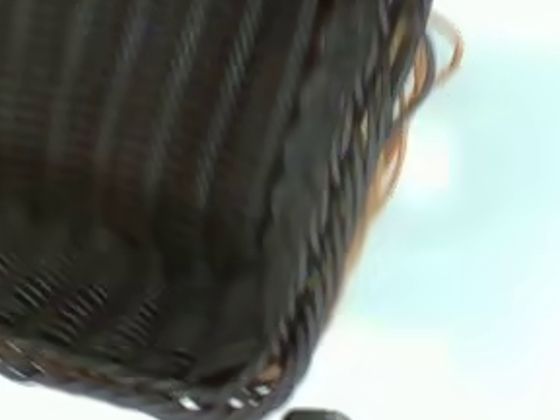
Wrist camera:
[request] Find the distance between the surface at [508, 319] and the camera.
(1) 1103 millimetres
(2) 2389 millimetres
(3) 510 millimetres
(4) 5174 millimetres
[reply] (3) 510 millimetres
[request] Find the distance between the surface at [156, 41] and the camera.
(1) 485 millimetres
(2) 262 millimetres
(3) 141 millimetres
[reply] (1) 485 millimetres
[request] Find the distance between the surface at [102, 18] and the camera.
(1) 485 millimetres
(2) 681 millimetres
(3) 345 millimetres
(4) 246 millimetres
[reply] (1) 485 millimetres
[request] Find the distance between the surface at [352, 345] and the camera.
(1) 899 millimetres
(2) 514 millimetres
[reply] (2) 514 millimetres
